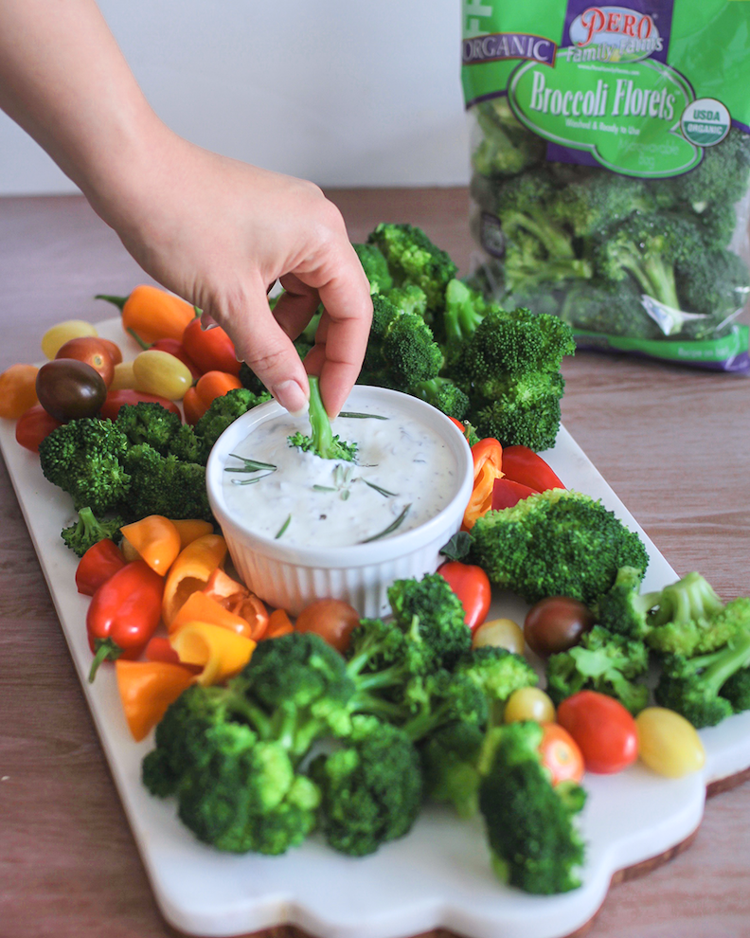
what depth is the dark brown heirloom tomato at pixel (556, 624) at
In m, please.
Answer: 0.479 m
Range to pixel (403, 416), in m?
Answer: 0.541 m
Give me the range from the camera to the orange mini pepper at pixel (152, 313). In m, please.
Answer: 0.659 m
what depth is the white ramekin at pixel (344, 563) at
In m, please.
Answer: 0.474 m
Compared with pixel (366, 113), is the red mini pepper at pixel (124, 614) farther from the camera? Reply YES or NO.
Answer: NO
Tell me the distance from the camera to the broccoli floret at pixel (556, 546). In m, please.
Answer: 0.498 m
